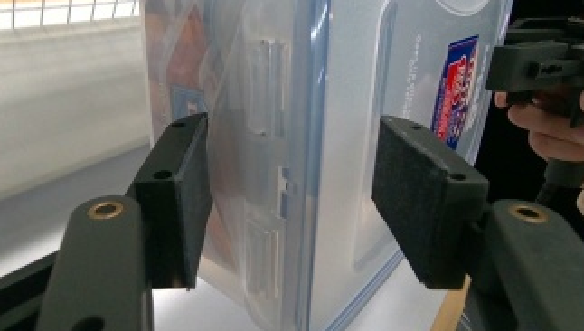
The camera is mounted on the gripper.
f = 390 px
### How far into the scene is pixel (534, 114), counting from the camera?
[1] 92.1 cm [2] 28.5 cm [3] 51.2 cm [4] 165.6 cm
2

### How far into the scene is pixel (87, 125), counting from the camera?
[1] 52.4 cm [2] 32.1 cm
2

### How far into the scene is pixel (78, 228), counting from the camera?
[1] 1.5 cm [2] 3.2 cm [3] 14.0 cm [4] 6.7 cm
4

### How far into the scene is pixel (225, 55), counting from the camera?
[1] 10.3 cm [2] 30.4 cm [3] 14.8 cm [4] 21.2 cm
1

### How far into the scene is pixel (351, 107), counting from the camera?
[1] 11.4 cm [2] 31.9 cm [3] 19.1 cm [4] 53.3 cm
1

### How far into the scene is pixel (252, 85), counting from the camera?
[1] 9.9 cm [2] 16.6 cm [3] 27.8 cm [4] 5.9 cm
1

